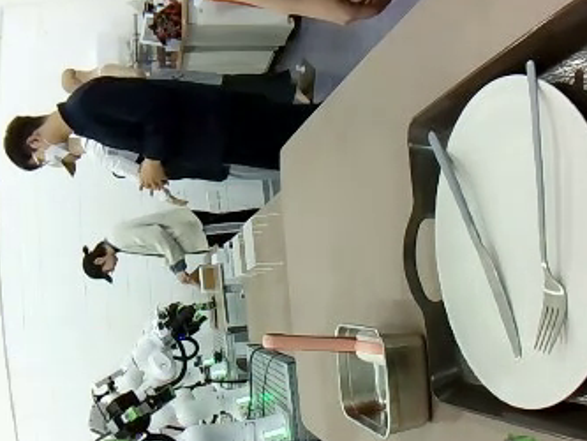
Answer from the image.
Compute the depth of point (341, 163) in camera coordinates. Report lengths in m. 0.969 m
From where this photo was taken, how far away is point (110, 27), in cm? 415.4 cm
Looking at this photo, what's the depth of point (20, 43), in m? 3.983 m
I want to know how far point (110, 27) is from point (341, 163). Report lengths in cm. 367.1 cm
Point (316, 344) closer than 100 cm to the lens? yes
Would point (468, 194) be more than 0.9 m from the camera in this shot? no
